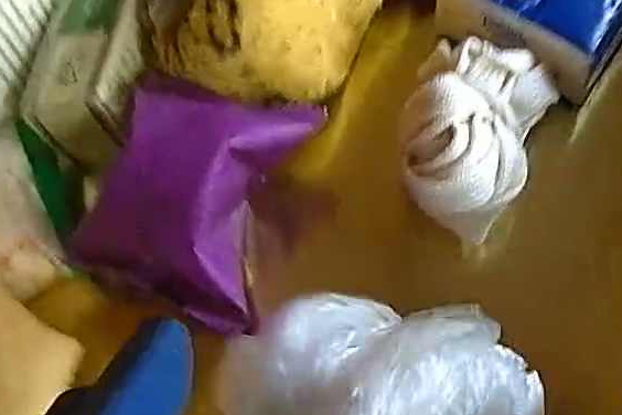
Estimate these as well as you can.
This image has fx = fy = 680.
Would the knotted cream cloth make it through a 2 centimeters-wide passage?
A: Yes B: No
B
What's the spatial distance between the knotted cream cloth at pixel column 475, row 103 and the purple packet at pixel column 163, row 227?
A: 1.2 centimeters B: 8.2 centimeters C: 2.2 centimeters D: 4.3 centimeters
B
